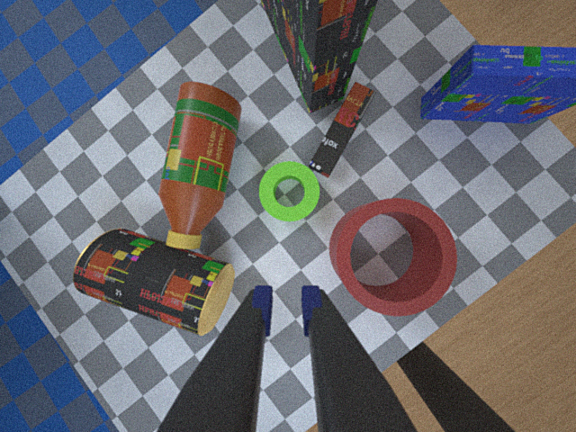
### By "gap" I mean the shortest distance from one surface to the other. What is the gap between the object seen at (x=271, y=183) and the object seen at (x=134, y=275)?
61mm.

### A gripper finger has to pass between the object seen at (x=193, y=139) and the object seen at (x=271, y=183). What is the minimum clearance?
32mm.

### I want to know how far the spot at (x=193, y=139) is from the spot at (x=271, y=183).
79mm.

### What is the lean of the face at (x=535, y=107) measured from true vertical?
0°.

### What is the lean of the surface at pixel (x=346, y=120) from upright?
90°.

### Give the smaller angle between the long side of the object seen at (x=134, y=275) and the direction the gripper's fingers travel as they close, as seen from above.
17°.

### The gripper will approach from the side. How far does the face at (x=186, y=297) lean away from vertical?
79°.

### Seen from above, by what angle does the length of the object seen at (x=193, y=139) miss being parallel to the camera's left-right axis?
79°.

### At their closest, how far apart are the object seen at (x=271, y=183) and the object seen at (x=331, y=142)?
4mm.

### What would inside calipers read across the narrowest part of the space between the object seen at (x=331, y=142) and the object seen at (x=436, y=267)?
42mm.

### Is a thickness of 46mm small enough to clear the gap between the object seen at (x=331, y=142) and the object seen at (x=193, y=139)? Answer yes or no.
Yes.

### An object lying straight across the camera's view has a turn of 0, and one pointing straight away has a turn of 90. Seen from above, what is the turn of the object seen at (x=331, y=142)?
61°.

